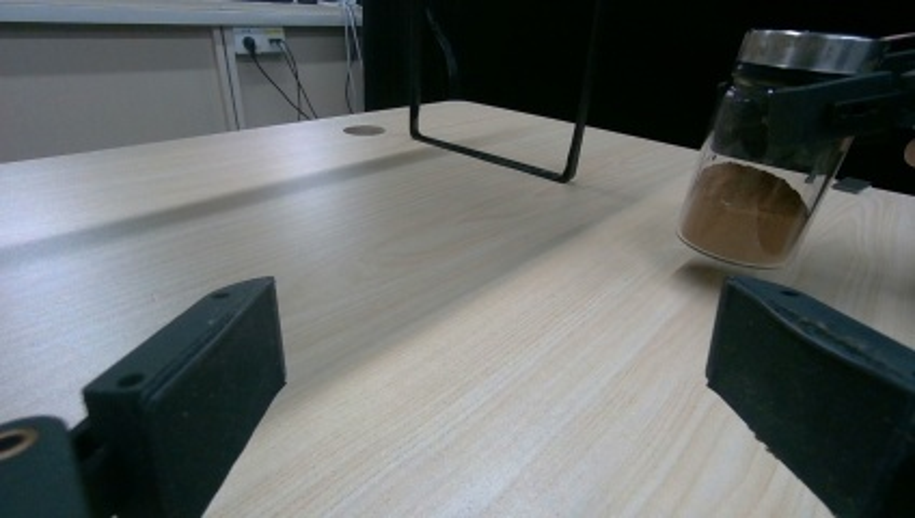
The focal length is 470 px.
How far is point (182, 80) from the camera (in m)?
1.43
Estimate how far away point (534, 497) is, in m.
0.15
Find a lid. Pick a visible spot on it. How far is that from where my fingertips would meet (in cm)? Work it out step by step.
Where the fingertips would meet: at (496, 289), depth ≈ 11.4 cm
Lid: at (782, 48), depth ≈ 21.7 cm
Ahead = object depth - fingertip depth = 21.7 - 11.4 = 10.3 cm
Right of the fingertips ≈ 14.2 cm
Down from the fingertips ≈ -10.6 cm
Total distance = √(ahead² + right² + down²) = √(10.3² + 14.2² + (-10.6)²) = 20.5 cm
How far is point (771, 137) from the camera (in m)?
0.20
